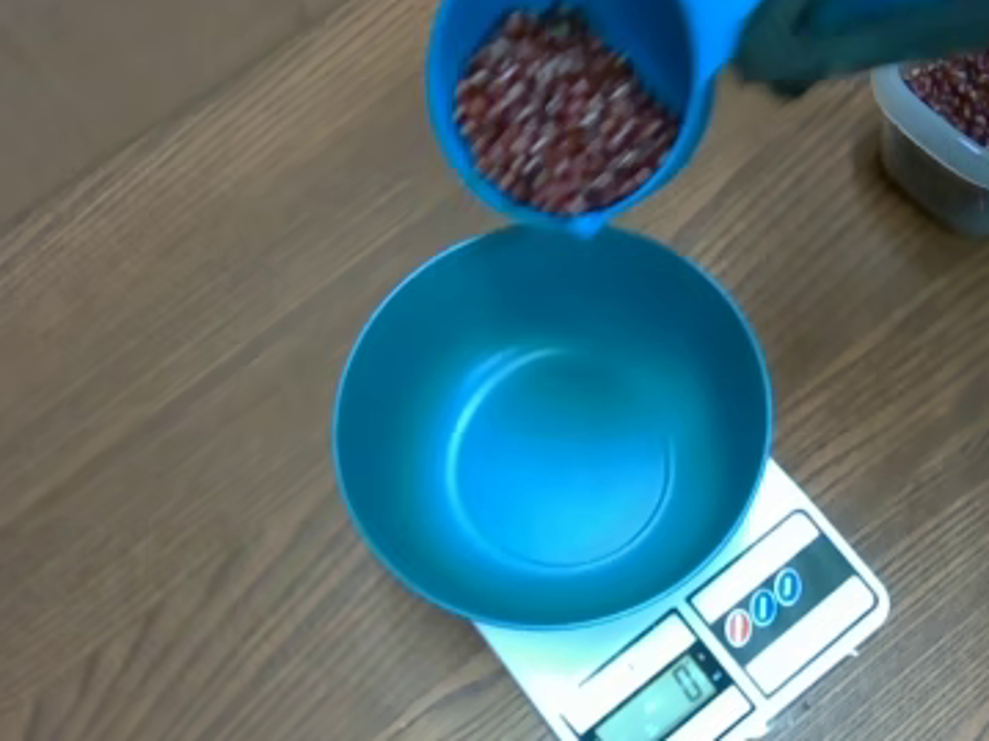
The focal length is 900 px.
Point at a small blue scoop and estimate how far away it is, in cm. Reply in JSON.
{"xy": [673, 31], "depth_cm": 25.7}
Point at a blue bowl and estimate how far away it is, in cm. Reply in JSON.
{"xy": [555, 414], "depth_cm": 41.3}
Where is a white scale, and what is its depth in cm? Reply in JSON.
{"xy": [659, 684], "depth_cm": 38.7}
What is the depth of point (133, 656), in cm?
42.4
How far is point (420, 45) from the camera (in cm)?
53.4
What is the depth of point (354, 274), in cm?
48.5
